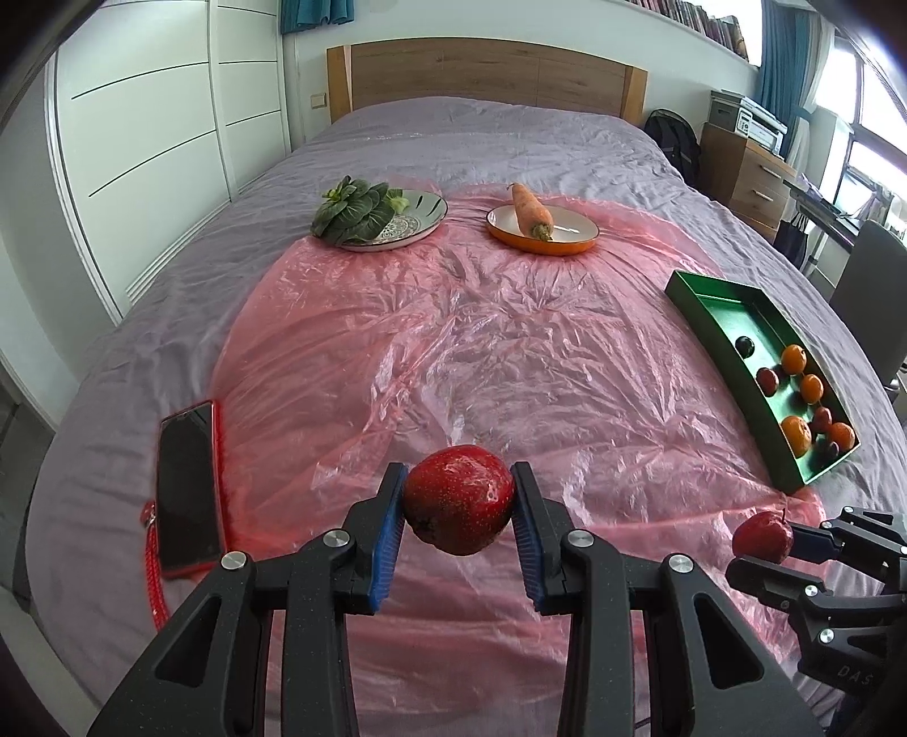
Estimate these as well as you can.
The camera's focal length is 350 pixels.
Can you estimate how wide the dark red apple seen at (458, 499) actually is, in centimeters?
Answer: 3.5 cm
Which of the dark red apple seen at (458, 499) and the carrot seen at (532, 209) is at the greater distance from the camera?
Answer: The carrot, I'd say.
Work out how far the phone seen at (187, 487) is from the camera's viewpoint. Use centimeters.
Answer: Somewhere near 21.6 cm.
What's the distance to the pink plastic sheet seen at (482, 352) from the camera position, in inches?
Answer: I'd estimate 12.0 in.
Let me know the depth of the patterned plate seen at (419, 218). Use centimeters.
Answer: Maybe 51.5 cm.
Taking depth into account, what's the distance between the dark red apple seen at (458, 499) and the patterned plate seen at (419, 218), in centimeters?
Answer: Estimated: 51.9 cm.
